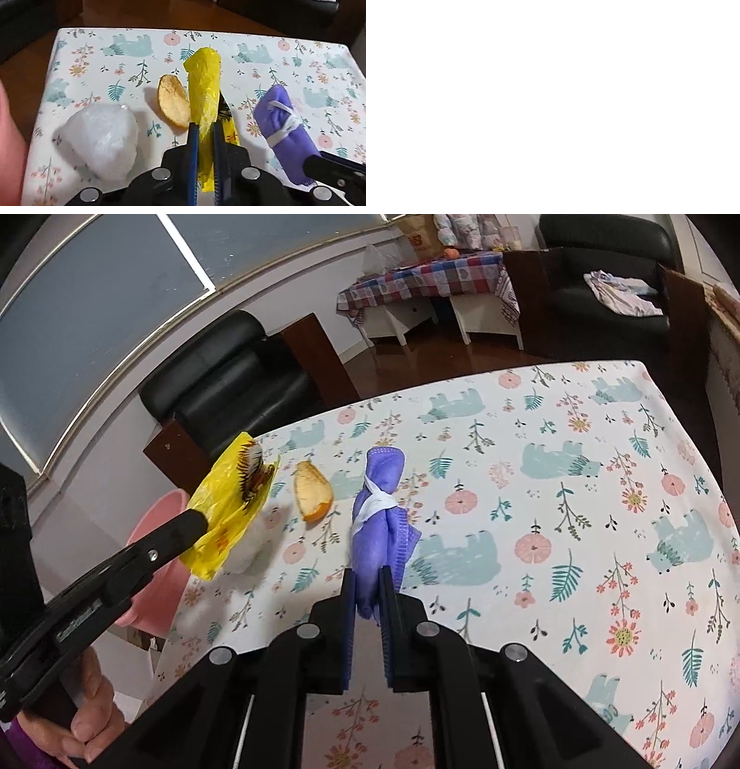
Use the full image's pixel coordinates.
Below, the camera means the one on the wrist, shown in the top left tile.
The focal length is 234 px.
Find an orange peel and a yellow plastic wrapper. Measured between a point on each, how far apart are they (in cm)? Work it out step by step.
Orange peel: at (171, 101), depth ≈ 24.3 cm
Yellow plastic wrapper: at (203, 83), depth ≈ 14.4 cm
Difference in the image plane ≈ 4.3 cm
Depth difference = 24.3 - 14.4 = 9.9 cm
Straight-line distance = sqrt(difference in the image plane^2 + depth difference^2) = sqrt(4.3^2 + 9.9^2) = 10.8 cm
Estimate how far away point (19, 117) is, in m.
0.650
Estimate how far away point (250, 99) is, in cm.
28.3
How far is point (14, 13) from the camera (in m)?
0.733
